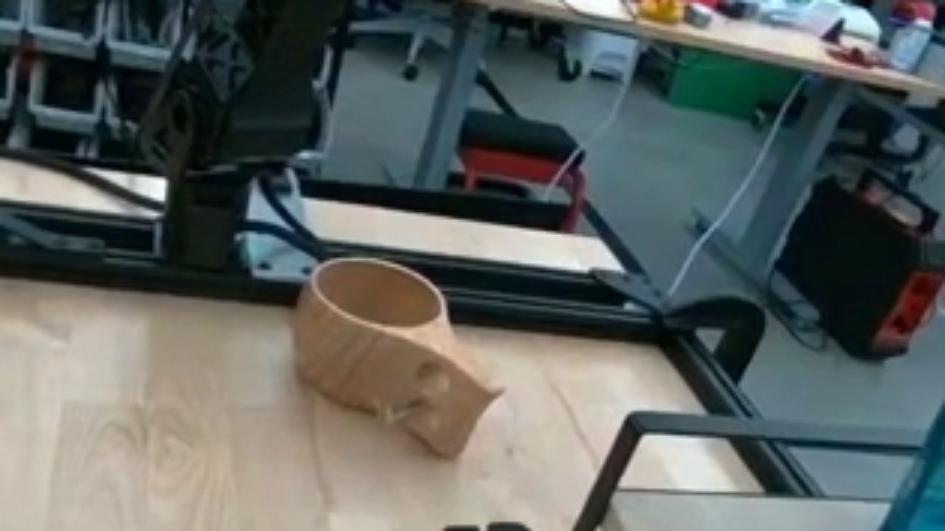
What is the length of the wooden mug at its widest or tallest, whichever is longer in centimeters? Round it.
13
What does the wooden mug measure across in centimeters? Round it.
9
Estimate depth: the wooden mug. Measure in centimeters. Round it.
57
